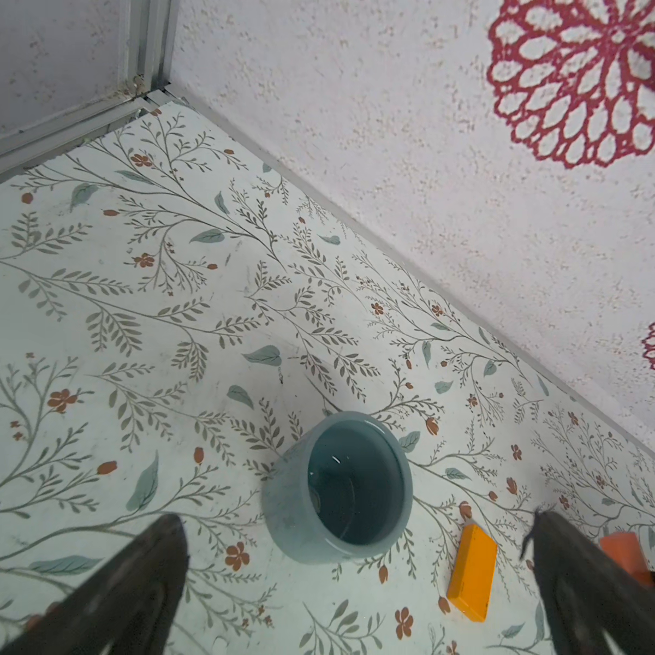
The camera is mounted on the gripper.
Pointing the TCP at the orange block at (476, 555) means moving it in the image down.
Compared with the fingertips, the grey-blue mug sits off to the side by 17 mm left.
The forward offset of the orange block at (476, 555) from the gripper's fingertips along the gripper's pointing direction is 126 mm.
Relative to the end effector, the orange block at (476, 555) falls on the right.
